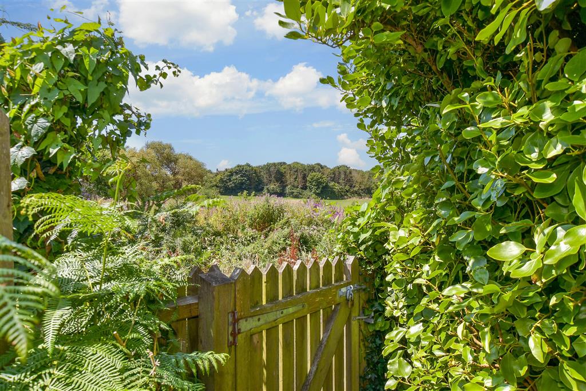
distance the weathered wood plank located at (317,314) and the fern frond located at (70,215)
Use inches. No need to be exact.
roughly 71 in

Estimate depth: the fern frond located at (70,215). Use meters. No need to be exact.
roughly 1.62 m

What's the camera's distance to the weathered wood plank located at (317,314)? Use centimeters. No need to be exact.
roughly 295 cm

